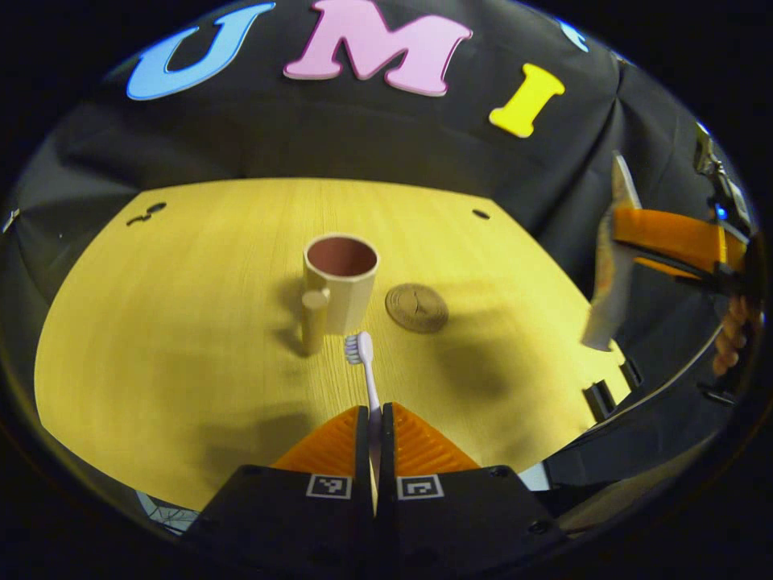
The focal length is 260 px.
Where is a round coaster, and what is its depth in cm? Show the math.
Location: (416, 307)
Edge pixels: (385, 301), (448, 314)
Apparent size = sqrt((448 - 385)^2 + (314 - 301)^2) = 64 px
Physical size: about 8.9 cm
Depth = focal length * physical size / apparent size = 260 * 8.9 / 64 = 36.2 cm
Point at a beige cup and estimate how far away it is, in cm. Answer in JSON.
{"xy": [341, 256], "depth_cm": 27.8}
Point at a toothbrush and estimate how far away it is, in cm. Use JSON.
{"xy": [359, 341], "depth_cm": 16.2}
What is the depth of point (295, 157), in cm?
48.5
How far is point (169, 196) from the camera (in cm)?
42.3
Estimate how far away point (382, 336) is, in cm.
30.0
